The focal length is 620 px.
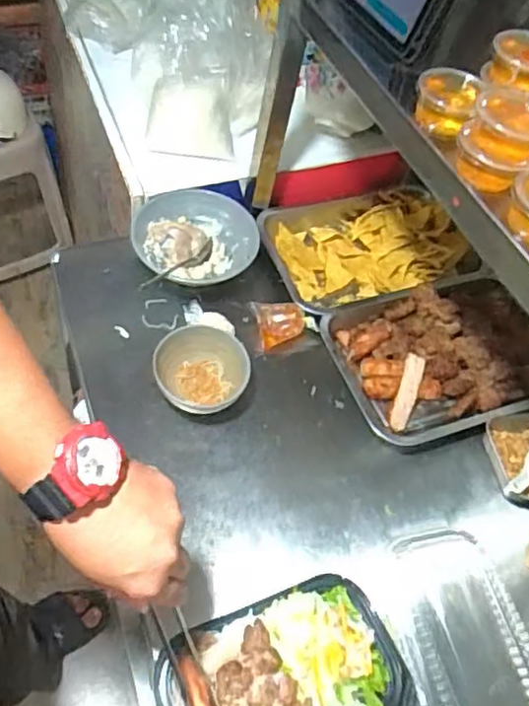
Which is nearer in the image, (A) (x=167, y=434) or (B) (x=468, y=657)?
(B) (x=468, y=657)

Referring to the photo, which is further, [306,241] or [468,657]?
[306,241]

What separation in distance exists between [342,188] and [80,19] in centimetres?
55.6

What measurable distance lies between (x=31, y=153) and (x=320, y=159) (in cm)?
92.4

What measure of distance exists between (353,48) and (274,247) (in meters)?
0.354

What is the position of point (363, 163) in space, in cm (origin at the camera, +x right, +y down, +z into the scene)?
(15.9, -31.0, 101.3)

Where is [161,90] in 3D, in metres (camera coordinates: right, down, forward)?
(-0.148, -0.378, 0.858)

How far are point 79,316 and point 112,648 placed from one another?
88.2cm

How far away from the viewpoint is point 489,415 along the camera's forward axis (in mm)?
801

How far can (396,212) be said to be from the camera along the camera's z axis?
97.0cm

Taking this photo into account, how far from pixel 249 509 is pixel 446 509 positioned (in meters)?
0.259

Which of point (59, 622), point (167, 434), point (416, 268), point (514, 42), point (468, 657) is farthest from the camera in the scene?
point (59, 622)

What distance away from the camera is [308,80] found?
3.186ft

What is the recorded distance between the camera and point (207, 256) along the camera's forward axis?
0.861 m

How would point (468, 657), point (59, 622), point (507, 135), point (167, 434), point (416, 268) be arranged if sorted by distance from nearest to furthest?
point (507, 135)
point (468, 657)
point (167, 434)
point (416, 268)
point (59, 622)

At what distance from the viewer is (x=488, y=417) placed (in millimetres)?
802

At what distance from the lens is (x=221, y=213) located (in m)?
0.908

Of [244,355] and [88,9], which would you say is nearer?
[244,355]

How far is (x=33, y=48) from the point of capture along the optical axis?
2.157m

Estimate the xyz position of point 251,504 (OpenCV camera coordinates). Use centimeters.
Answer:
(-1.7, 17.1, 72.9)

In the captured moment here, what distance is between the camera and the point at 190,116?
891 mm

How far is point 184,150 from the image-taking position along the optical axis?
0.933m

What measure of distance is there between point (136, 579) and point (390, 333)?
54.1cm
